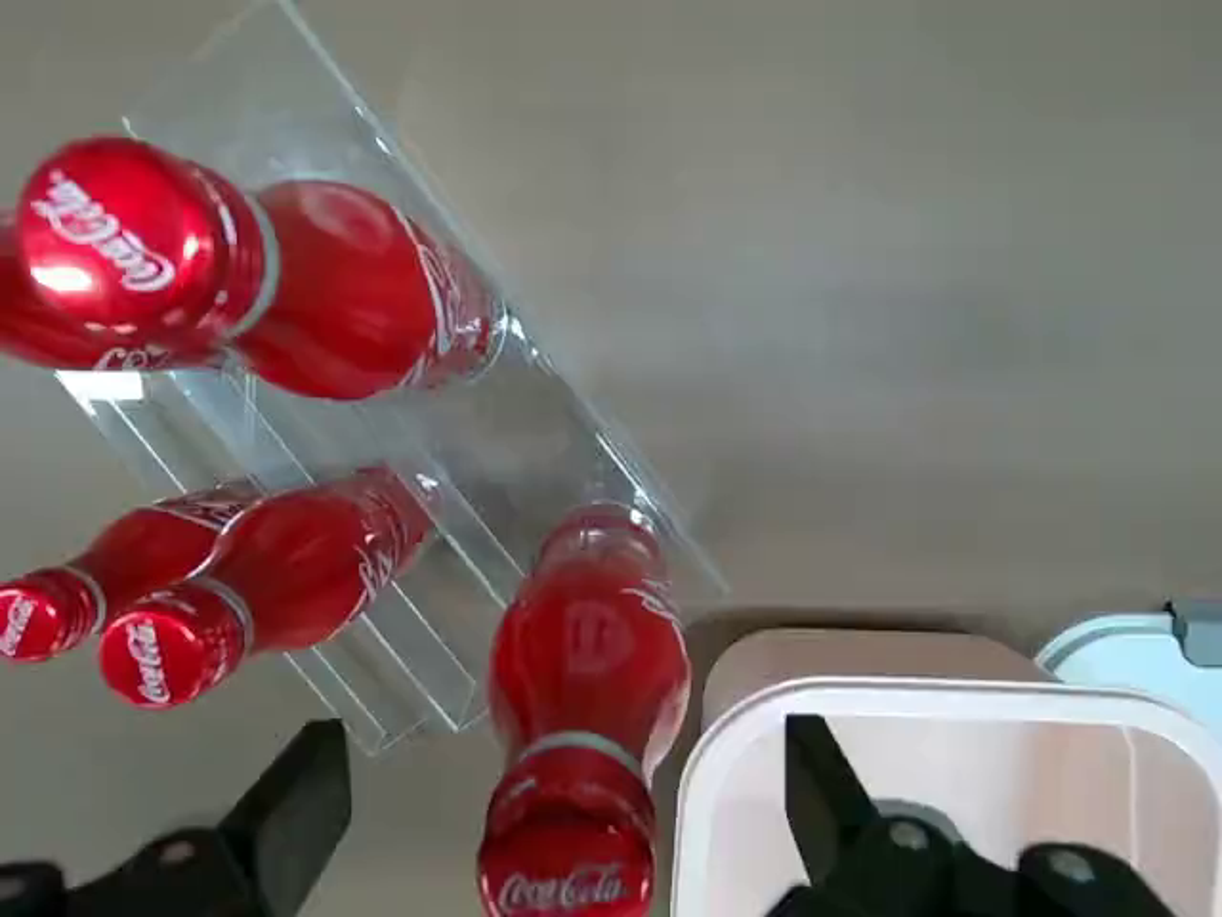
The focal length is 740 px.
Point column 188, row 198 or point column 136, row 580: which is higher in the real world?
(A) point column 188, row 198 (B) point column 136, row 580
A
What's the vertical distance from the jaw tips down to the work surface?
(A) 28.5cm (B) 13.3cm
A
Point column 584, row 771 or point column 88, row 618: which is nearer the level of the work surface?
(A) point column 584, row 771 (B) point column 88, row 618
B
